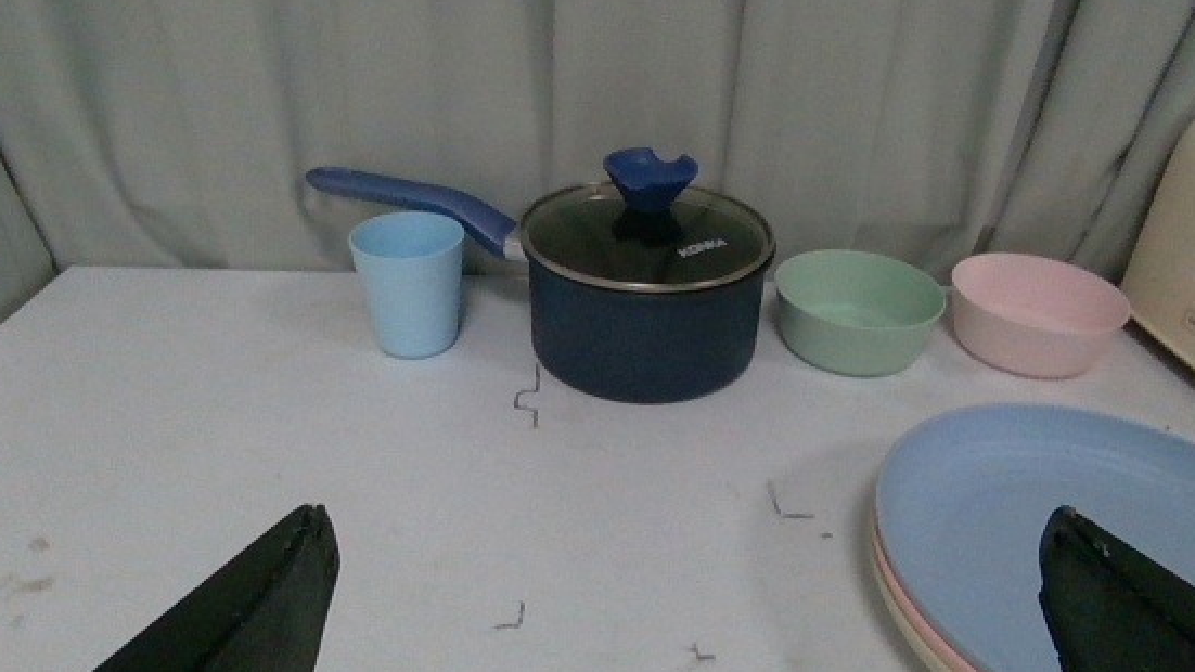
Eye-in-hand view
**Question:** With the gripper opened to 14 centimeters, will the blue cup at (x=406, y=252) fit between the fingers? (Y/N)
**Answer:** Y

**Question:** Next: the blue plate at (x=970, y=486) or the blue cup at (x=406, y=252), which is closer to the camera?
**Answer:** the blue plate

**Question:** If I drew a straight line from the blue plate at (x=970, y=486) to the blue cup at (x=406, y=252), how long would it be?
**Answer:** ~39.0 centimeters

